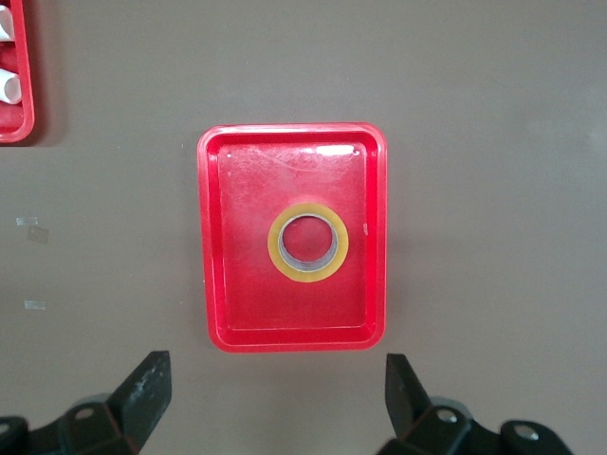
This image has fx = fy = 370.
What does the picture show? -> A roll of yellow tape sits in a red tray on a grey surface, with black gripper fingers at the bottom and part of another red tray at the top left.
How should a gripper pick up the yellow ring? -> Grip its outer sides gently
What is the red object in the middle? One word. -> Tray
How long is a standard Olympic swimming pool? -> 50 metres
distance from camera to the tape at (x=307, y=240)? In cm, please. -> 56.2
